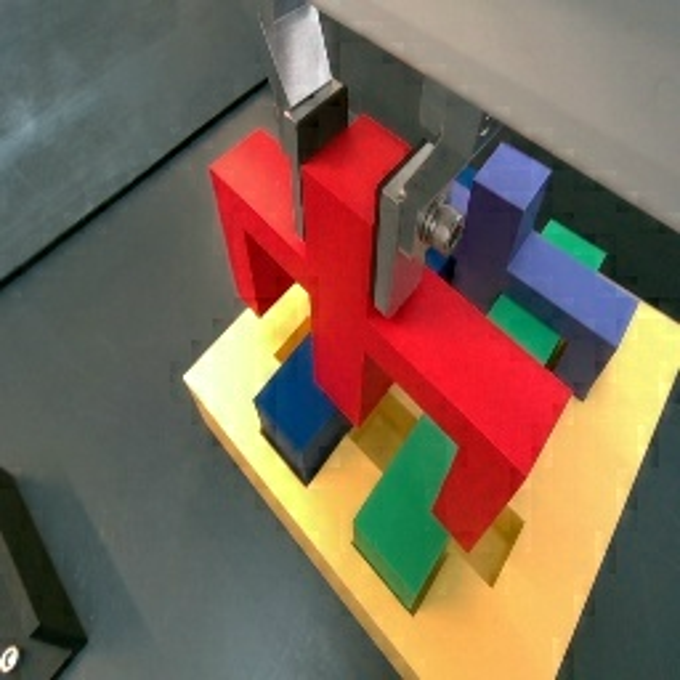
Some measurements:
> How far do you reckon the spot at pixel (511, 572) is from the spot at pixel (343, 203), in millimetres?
165
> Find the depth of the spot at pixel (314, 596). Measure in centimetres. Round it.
25
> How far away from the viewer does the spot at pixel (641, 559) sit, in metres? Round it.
0.25
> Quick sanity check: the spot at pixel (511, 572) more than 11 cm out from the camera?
yes
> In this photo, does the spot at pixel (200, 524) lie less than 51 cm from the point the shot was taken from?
yes
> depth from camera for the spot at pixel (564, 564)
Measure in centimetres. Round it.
20
